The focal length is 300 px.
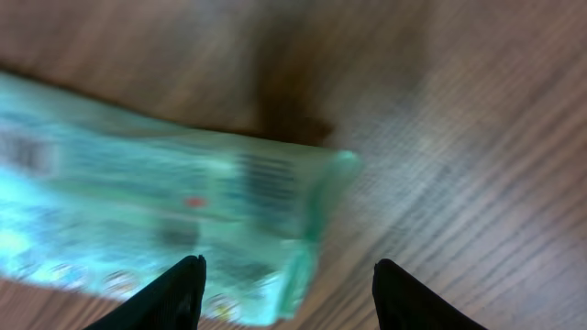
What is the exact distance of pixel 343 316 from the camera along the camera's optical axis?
0.147m

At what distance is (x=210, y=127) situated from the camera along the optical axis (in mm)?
109

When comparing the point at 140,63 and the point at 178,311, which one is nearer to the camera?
the point at 178,311

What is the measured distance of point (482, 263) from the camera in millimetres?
135

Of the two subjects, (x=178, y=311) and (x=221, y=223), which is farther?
(x=221, y=223)

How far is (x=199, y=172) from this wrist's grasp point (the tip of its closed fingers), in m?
0.045

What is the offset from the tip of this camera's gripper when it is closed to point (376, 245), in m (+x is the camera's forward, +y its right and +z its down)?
(0.036, 0.038, 0.001)

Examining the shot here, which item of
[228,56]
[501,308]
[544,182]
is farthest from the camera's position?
[501,308]

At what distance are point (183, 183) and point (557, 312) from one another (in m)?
0.188

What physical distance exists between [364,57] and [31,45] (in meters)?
0.110

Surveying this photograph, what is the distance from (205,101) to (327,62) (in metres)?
0.045

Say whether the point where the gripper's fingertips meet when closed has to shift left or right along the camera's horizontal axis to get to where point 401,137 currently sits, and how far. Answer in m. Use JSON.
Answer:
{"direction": "right", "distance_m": 0.041}

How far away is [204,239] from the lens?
111mm

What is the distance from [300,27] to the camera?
0.316 ft

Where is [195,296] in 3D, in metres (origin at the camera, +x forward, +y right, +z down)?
(0.089, -0.029, 0.040)

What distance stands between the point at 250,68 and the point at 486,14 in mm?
79

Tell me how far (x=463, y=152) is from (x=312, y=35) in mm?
73

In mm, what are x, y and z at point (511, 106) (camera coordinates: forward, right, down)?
(107, 80, -21)

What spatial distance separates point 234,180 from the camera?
102 mm

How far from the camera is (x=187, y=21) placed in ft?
0.312

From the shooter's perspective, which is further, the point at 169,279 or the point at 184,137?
the point at 184,137

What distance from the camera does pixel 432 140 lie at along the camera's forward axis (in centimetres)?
11.2

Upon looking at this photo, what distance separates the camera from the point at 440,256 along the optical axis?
133mm

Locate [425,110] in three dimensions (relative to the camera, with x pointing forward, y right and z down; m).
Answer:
(0.107, 0.049, -0.019)

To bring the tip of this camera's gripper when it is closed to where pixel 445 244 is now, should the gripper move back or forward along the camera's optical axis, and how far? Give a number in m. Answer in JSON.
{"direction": "forward", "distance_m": 0.036}

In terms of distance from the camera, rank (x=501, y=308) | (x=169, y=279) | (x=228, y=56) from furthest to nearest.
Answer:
(x=501, y=308) → (x=228, y=56) → (x=169, y=279)

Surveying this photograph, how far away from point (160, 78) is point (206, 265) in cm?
7.0
